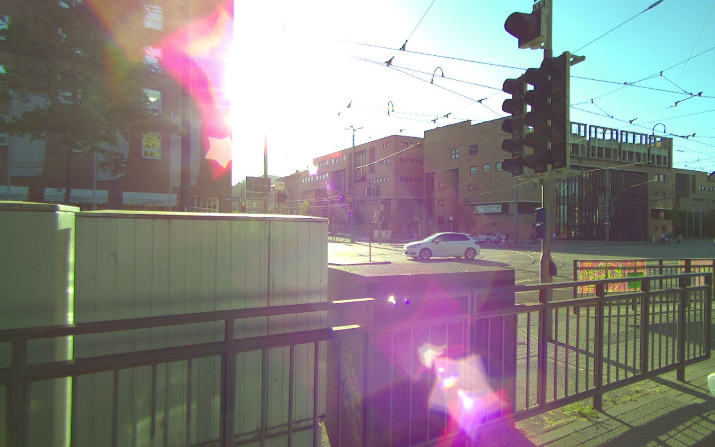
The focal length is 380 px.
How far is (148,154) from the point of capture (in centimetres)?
2531

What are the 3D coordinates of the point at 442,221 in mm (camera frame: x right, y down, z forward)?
(16378, -322, 73798)

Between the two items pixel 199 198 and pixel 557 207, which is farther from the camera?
pixel 557 207

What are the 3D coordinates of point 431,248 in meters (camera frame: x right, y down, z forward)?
(4.05, 1.32, 20.78)

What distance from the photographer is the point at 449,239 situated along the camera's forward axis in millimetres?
20997

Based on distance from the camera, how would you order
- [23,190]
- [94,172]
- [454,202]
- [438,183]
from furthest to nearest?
[438,183]
[454,202]
[23,190]
[94,172]

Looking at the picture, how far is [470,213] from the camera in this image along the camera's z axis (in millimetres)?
63524

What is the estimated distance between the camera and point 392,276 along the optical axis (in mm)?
12487

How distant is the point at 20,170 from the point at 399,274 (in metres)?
18.8

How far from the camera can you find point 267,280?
1123cm

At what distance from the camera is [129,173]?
971 inches

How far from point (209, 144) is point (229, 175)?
2487 millimetres

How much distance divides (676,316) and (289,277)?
31.3ft

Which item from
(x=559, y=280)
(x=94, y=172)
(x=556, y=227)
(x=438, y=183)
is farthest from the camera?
(x=438, y=183)

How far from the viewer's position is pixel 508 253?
23861mm

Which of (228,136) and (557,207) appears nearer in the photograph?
(228,136)

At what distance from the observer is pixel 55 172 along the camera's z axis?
22758 millimetres

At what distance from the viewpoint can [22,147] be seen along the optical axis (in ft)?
60.1

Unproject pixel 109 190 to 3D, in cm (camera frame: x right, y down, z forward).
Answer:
(-1565, -199, 2403)

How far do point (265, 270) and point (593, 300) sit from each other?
984 cm

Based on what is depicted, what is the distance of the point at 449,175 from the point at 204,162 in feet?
180

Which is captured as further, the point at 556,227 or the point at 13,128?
the point at 556,227

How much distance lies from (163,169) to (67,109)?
14441mm
